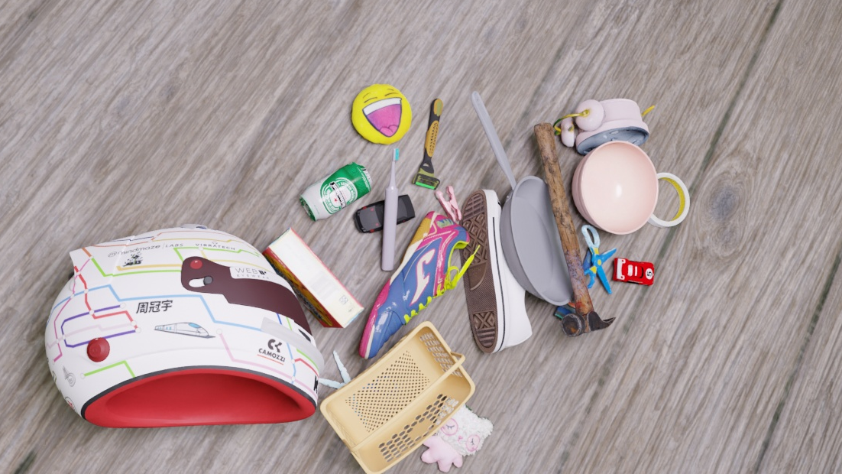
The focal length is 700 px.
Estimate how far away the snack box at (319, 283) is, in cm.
94.9
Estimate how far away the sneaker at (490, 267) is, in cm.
107.4
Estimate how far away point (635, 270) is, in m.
1.155
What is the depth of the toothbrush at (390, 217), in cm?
101.6
